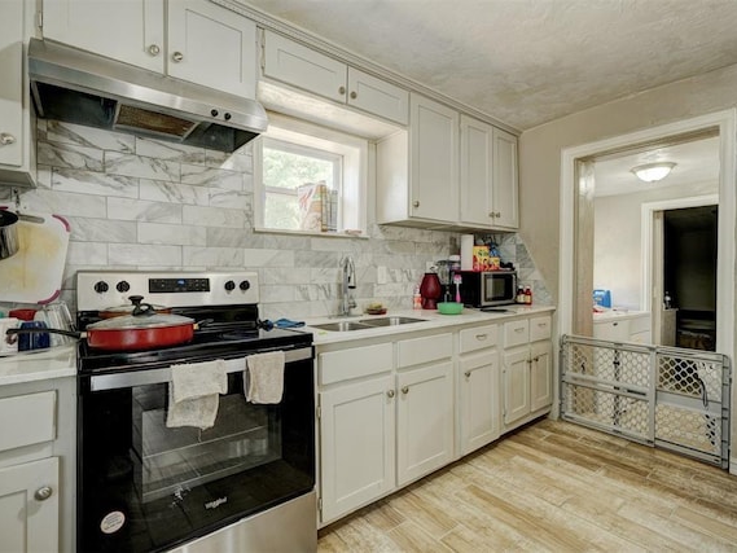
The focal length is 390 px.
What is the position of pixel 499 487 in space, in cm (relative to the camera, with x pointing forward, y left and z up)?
(208, -71, -114)

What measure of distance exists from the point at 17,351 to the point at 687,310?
736 cm

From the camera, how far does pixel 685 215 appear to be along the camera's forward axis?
17.9 feet

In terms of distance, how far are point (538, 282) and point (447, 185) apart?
3.91 feet

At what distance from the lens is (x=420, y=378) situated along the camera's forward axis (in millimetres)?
2033

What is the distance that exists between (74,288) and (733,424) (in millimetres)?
3480

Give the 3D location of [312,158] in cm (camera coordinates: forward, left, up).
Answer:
(253, 36, 77)

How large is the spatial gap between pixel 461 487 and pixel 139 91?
7.65 ft

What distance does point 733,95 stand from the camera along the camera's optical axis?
2.25 meters

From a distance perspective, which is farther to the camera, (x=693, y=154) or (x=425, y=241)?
(x=693, y=154)

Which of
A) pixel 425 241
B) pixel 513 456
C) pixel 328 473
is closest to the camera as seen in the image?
pixel 328 473

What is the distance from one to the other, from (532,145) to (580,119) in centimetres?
39

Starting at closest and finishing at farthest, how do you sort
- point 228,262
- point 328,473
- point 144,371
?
point 144,371
point 328,473
point 228,262

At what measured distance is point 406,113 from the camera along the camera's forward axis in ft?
7.93

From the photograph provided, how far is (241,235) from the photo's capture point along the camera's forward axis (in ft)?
6.62

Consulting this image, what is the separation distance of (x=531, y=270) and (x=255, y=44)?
2591 millimetres

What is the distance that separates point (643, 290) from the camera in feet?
16.1

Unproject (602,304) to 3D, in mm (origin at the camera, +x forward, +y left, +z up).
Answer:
(4901, -2981, -363)

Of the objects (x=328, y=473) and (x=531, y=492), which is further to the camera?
(x=531, y=492)

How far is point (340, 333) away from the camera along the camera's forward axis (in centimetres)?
174

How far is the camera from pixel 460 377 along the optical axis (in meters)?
2.27

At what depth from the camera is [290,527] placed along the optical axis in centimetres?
148

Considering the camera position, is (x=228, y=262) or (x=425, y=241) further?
(x=425, y=241)
